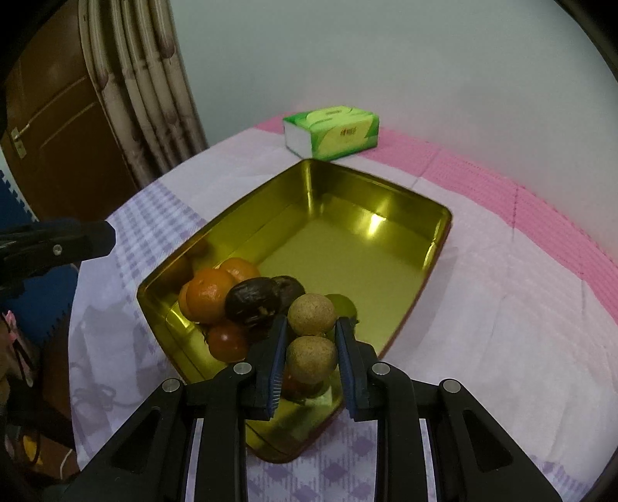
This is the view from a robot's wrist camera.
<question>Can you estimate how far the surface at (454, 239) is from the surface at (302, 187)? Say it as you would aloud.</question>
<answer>Seven inches</answer>
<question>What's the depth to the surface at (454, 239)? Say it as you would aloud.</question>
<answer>Nine inches</answer>
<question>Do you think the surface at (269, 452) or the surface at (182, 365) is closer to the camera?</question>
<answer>The surface at (269, 452)</answer>
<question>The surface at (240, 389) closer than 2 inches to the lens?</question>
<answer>No</answer>
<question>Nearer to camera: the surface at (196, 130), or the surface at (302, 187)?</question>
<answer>The surface at (302, 187)</answer>
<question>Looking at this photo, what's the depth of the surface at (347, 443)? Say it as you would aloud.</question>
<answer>Five inches</answer>
